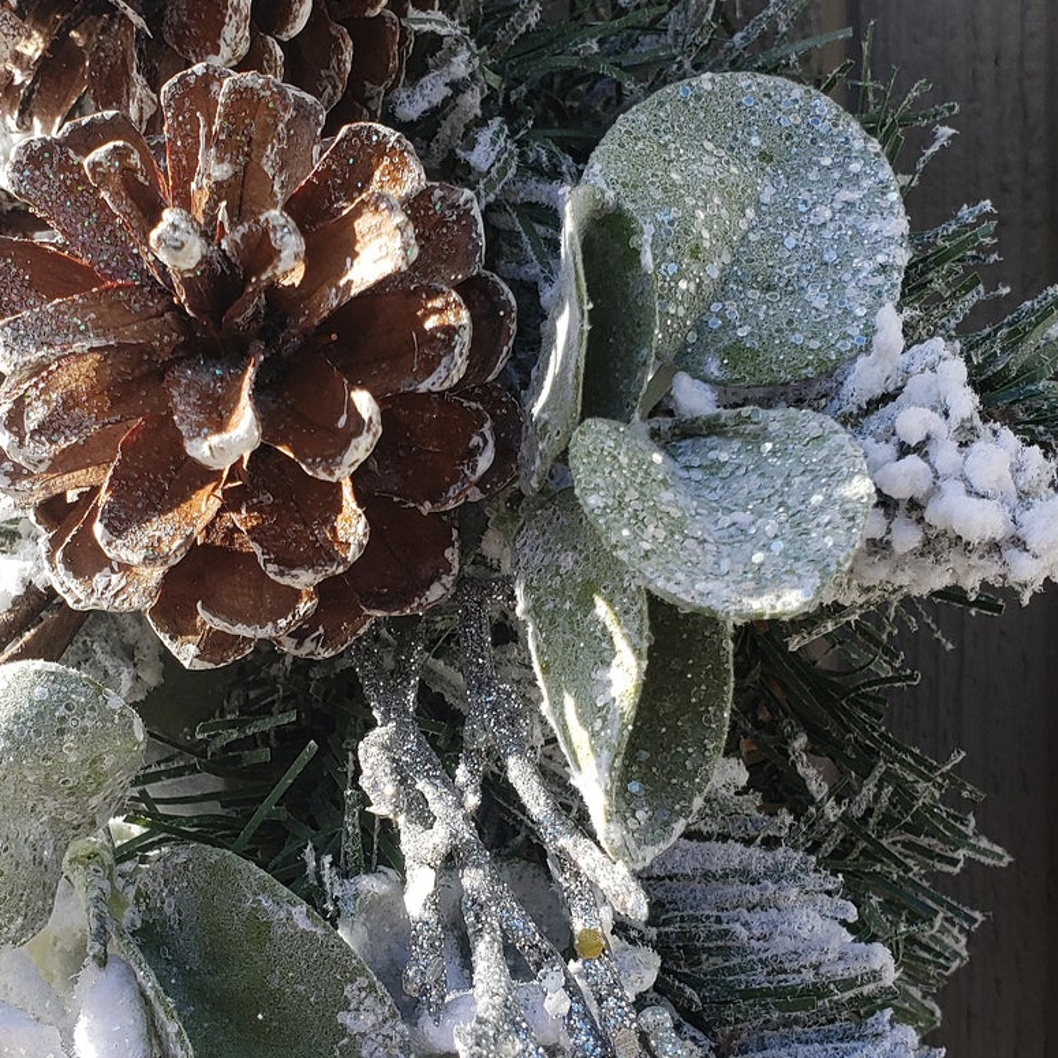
- the large brown pine cone seen at column 243, row 366 depth value: 12.4 inches.
